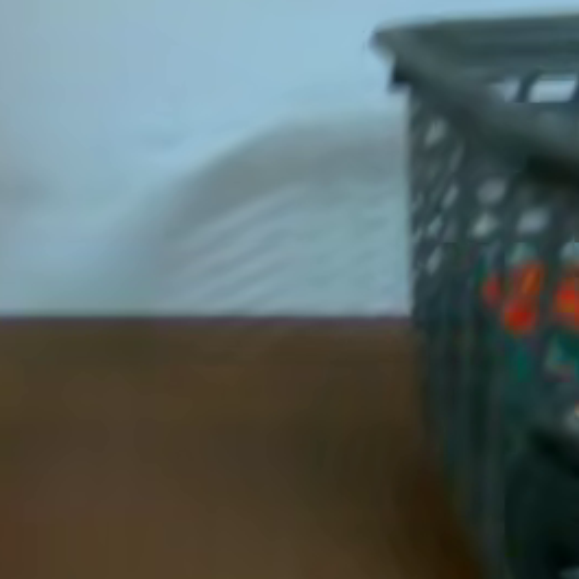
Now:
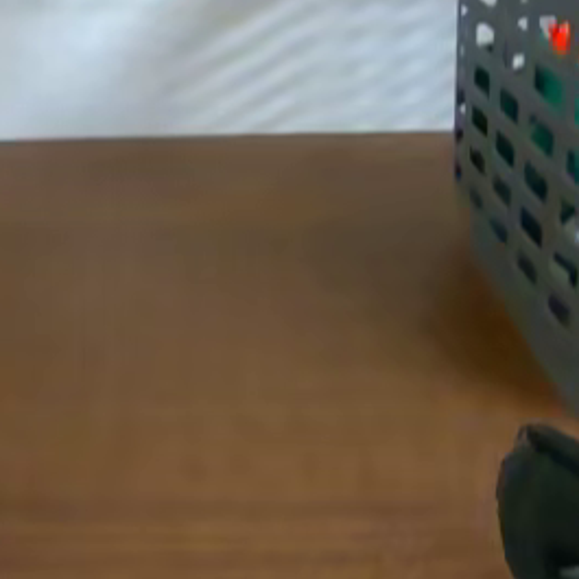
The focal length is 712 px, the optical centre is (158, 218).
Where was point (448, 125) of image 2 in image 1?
[414, 309]
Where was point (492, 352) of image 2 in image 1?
[451, 572]
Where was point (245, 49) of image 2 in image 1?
[227, 240]
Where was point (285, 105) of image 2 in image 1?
[263, 289]
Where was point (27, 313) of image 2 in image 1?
[24, 518]
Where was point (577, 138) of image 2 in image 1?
[510, 409]
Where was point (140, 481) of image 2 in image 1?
out of view
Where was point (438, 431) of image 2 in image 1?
out of view
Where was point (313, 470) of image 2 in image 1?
out of view
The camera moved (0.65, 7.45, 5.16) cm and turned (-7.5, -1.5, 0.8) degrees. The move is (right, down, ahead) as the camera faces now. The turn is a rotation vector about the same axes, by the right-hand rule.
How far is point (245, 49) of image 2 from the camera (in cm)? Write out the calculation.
Match in image 1: (227, 240)
Lens distortion: small
Corrected for the turn = (227, 240) rotated by (7.5, 1.5, -0.8) degrees = (246, 145)
Parallax in y = 145 - 49 = 96 px
Pixels from centre = 145 - 218 = -73 px
Depth = (focal length × move down - pixels from centre × move ahead) / parallax = (712 × 7.45 - (-73) × 5.16) / 96 = (5304.4 - (-376.68)) / 96 = 5681.08 / 96 = 59.2 cm
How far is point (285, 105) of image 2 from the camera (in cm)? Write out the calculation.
Match in image 1: (263, 289)
Lens distortion: small
Corrected for the turn = (263, 289) rotated by (7.5, 1.5, -0.8) degrees = (282, 194)
Parallax in y = 194 - 105 = 89 px
Pixels from centre = 194 - 218 = -24 px
Depth = (focal length × move down - pixels from centre × move ahead) / parallax = (712 × 7.45 - (-24) × 5.16) / 89 = (5304.4 - (-123.84)) / 89 = 5428.24 / 89 = 61.0 cm
